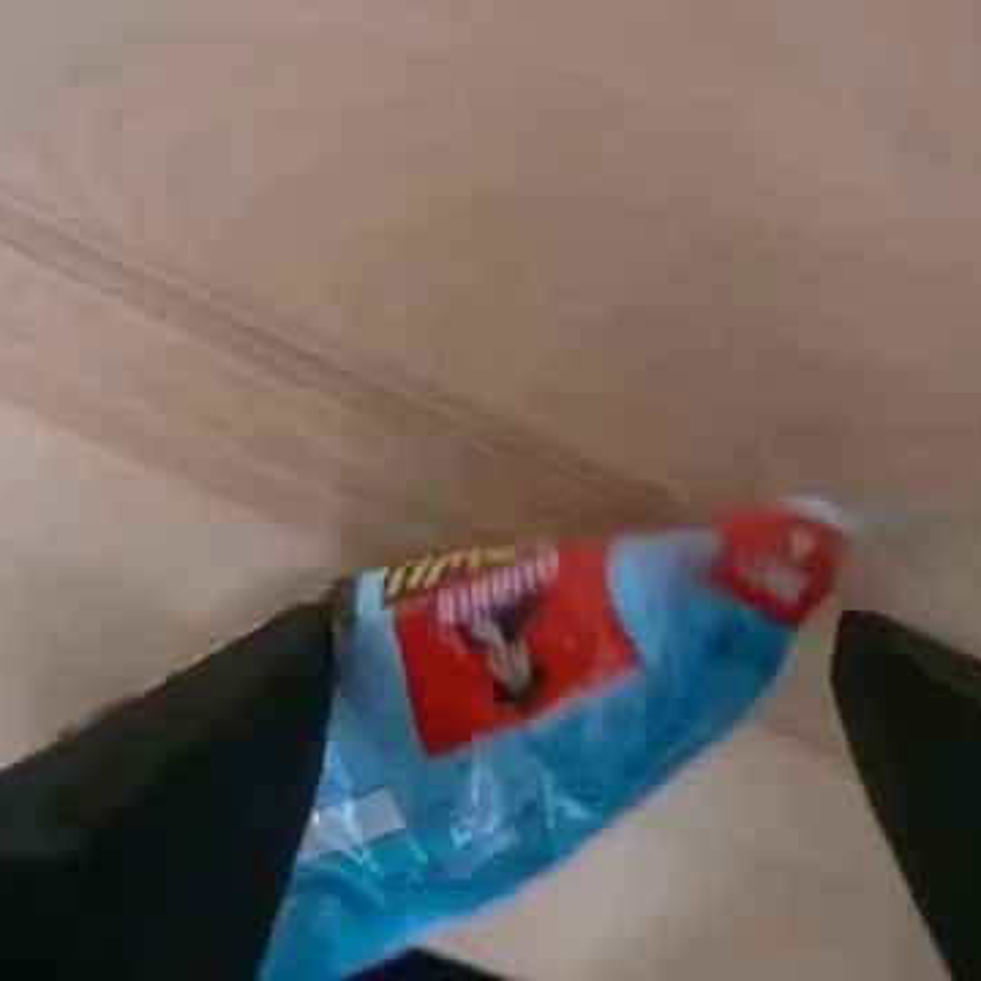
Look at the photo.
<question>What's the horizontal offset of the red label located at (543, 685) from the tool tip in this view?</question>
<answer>left 0.7cm</answer>
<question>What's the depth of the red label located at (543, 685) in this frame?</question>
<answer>approximately 9.5cm</answer>
